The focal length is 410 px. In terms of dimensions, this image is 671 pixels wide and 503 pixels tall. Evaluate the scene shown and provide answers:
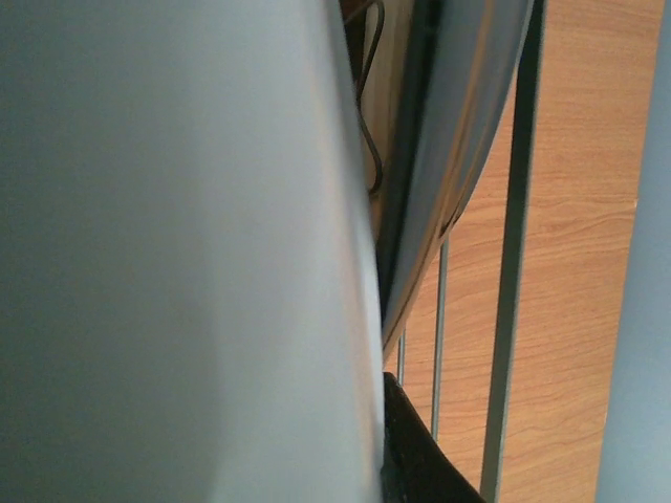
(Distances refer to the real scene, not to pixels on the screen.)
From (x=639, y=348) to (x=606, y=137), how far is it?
22.5 cm

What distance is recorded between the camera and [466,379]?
31.8 cm

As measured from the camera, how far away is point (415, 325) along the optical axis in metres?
0.29

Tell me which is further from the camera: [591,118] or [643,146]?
[643,146]

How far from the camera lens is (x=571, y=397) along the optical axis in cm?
36.9

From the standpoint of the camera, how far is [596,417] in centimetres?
38.8

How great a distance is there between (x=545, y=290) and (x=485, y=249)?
0.246ft

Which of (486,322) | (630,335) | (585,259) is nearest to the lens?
(486,322)

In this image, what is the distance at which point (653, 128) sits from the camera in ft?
1.21

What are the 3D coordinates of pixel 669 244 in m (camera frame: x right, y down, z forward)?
(0.311, -0.005, 0.377)

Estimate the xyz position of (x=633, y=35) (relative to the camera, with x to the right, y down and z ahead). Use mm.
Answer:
(231, -166, 314)

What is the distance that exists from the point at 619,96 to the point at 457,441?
0.995ft

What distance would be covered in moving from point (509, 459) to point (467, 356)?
119 millimetres

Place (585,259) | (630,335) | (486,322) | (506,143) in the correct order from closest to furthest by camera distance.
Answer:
(506,143) → (486,322) → (585,259) → (630,335)

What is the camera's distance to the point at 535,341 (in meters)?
0.34

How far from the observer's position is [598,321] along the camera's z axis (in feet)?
1.19

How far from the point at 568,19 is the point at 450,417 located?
30.7 centimetres

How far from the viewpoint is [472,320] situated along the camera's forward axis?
0.31 m

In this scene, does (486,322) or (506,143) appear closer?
(506,143)

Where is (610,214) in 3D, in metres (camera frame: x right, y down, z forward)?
(0.232, -0.030, 0.342)

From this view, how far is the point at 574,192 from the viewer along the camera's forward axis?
1.057 feet

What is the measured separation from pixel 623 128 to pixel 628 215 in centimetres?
7.5

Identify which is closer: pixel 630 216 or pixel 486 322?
pixel 486 322
